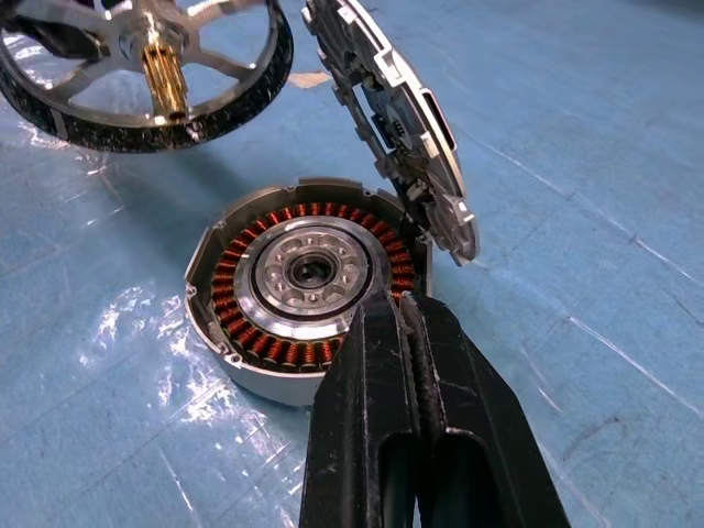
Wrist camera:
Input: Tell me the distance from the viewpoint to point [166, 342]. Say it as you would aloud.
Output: Eighteen centimetres
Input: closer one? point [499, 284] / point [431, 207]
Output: Point [431, 207]
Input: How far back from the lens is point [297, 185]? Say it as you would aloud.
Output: Nineteen centimetres
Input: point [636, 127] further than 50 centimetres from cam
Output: Nope
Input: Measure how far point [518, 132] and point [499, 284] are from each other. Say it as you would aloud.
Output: Twelve centimetres
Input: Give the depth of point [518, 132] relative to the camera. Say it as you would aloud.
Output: Twenty-six centimetres
